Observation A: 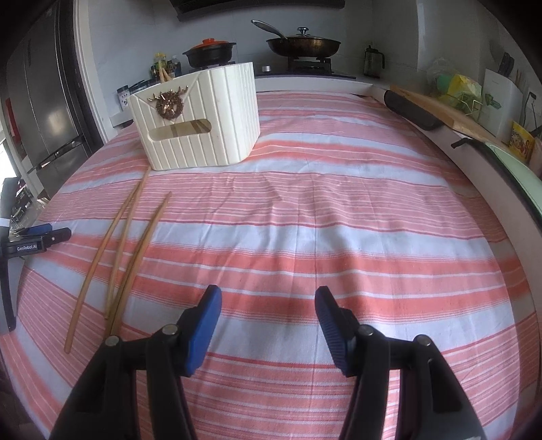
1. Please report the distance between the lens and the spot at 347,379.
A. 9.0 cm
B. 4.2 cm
A
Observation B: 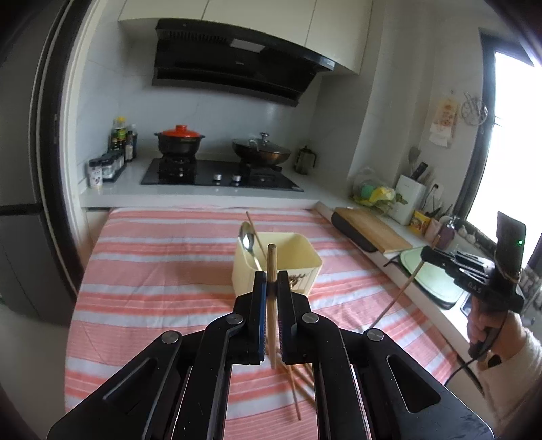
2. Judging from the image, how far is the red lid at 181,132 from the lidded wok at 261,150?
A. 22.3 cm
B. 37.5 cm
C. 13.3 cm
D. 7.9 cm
B
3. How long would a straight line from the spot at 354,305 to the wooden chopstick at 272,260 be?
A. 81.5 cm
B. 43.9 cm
B
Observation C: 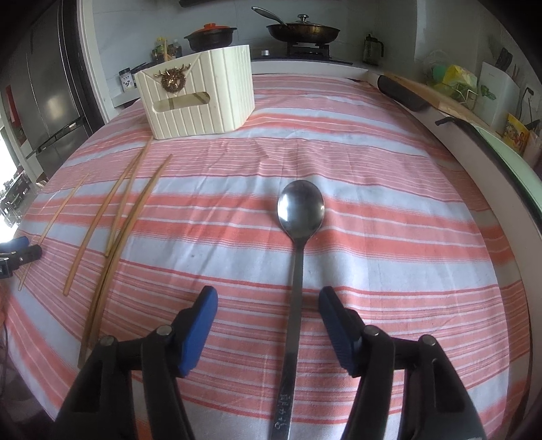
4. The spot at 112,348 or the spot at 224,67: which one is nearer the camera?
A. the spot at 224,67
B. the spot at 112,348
B
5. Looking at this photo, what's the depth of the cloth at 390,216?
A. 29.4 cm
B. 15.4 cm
B
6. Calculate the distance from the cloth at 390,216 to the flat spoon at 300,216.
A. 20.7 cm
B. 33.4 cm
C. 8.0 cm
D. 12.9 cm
C
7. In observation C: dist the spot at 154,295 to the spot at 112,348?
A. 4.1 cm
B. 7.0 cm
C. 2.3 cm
B
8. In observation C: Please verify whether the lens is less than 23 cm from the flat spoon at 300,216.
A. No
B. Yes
B
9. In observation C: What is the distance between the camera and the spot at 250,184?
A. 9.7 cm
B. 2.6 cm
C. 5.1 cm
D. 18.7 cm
D
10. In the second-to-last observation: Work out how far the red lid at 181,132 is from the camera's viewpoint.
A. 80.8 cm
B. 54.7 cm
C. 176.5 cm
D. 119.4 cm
A
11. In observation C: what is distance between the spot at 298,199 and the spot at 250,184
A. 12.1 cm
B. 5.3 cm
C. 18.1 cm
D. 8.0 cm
B
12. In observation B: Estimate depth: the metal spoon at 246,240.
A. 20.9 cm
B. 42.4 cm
B
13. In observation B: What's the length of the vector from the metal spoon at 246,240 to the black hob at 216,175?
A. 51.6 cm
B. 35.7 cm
A
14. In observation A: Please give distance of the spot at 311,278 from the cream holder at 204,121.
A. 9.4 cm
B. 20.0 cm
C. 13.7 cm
B
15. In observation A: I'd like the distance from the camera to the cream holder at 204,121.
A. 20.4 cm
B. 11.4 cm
A
